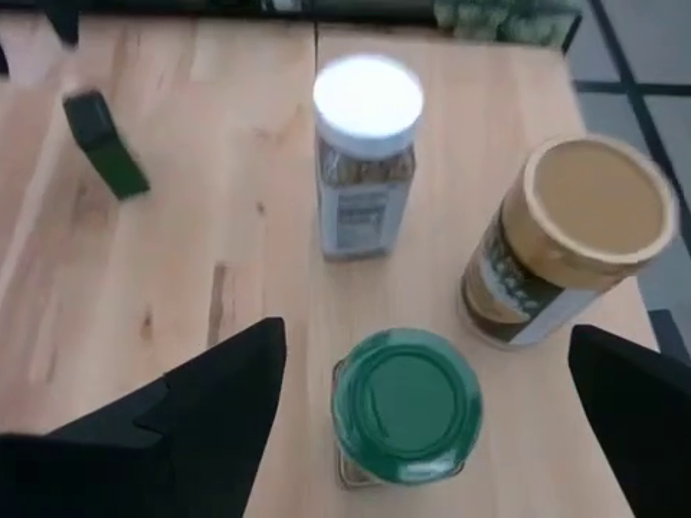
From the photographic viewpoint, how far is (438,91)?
0.338m

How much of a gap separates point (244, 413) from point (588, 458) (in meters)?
0.212

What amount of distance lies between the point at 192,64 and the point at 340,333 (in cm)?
42.9

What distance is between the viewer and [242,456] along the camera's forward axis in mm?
84

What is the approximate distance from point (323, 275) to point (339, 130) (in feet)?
0.347

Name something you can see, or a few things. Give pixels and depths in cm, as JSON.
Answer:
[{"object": "green-lidded jar", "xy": [405, 403], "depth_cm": 13.3}]

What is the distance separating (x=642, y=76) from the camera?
6.085ft

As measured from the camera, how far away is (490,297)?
213 millimetres

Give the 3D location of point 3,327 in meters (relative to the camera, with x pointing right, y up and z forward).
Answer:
(-0.278, -0.056, 0.404)

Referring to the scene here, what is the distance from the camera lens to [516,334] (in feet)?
0.732

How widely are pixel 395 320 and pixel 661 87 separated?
216.9 centimetres

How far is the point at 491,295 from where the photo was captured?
8.31 inches

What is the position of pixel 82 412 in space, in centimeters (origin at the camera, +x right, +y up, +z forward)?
(-20.1, -11.8, 37.4)

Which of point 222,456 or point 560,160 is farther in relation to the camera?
point 560,160

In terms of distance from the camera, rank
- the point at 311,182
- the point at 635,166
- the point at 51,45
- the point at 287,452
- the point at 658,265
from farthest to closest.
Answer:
the point at 658,265
the point at 51,45
the point at 311,182
the point at 287,452
the point at 635,166

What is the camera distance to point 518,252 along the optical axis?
0.584ft

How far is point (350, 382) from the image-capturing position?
13.6cm

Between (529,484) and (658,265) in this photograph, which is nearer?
(529,484)
